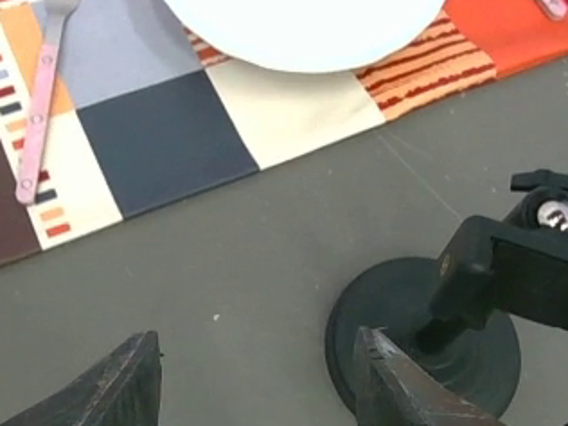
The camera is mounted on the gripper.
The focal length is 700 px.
So how far is the point at (516,153) from the point at (486,342)?
A. 142 millimetres
B. 270 millimetres
=> A
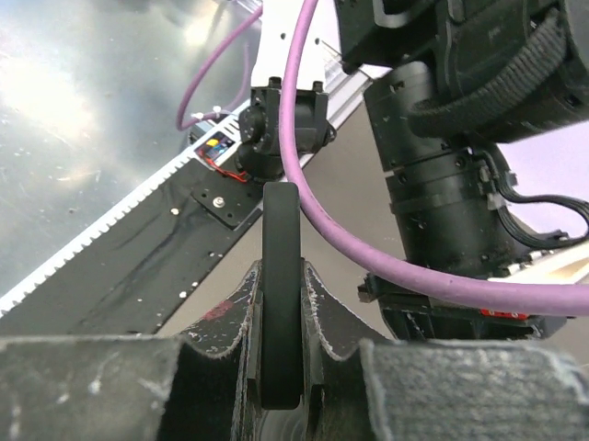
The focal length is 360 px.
So how far is the point at (112,416) from the point at (444,152)?
A. 176 millimetres
B. 539 millimetres
C. 308 millimetres
D. 945 millimetres
=> A
